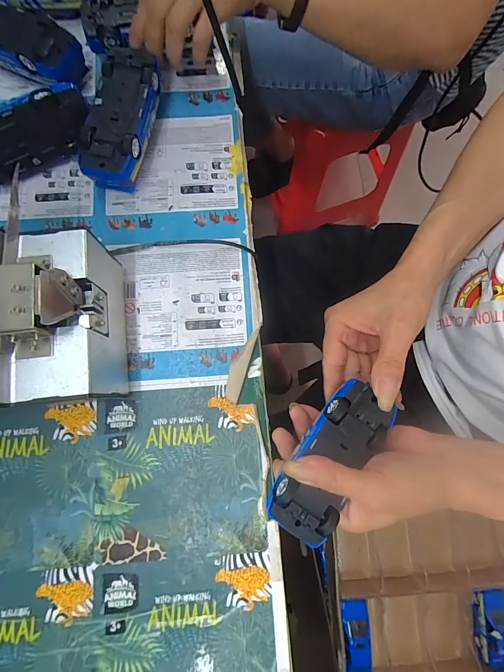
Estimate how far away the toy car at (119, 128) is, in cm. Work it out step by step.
Edges: (136, 49), (103, 188)
Real size ≈ 13.9 cm
Apparent size = sqrt((136 - 103)^2 + (188 - 49)^2) = 143 px
Focal length ≈ 330 px
Depth = focal length * real size / apparent size = 330 * 13.9 / 143 = 32.1 cm
